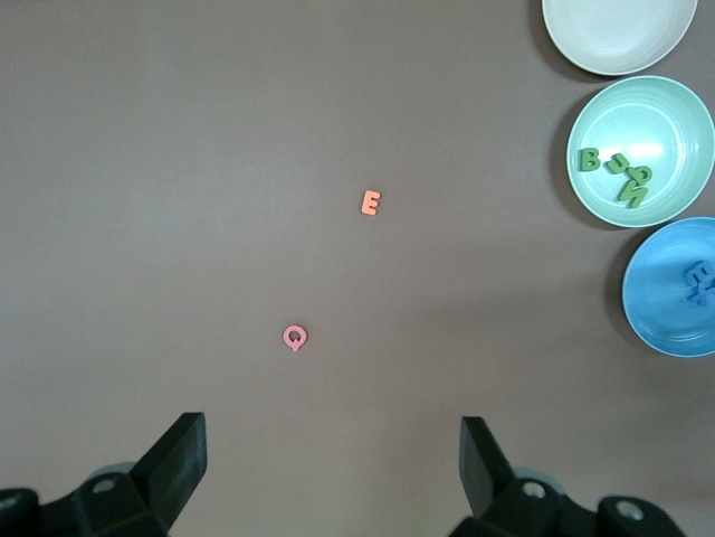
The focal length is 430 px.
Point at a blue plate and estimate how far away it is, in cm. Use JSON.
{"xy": [668, 280], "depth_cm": 61.5}
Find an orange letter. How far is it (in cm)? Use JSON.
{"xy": [371, 198], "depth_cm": 60.6}
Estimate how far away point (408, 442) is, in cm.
66.0
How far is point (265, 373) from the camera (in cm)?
64.9
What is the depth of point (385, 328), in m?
0.637
